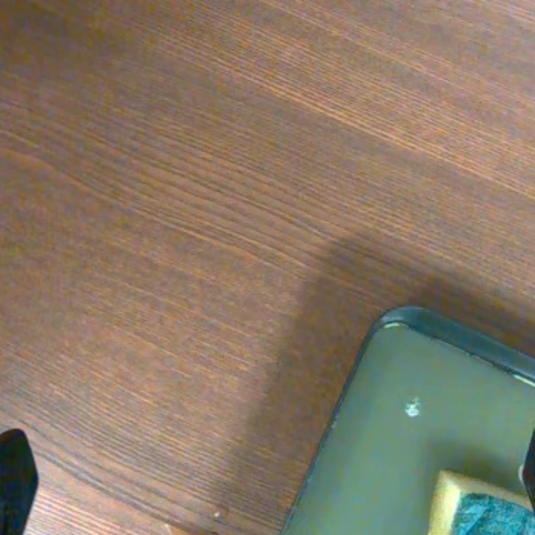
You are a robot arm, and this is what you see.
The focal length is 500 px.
<question>What about the sponge near [483, 521], within 40 centimetres of the jaw tips?</question>
<answer>Yes</answer>
